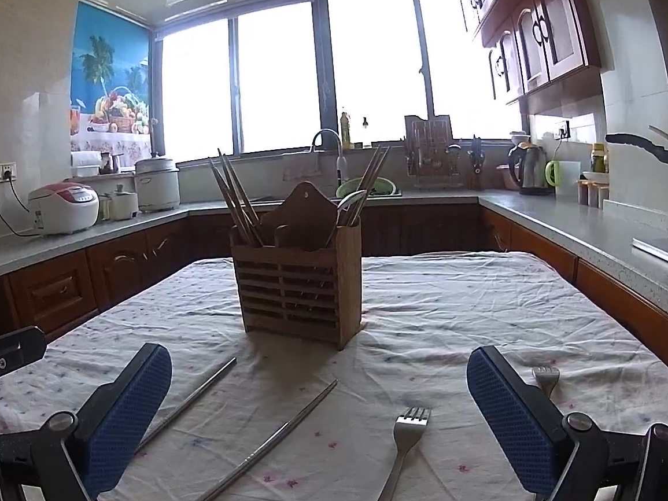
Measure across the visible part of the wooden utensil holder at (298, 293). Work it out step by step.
Real size ≈ 15.5 cm
Edge pixels: (240, 301), (361, 285)
Apparent size = sqrt((361 - 240)^2 + (301 - 285)^2) = 122 px
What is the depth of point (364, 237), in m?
1.591
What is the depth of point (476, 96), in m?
2.003
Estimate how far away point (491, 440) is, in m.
0.214
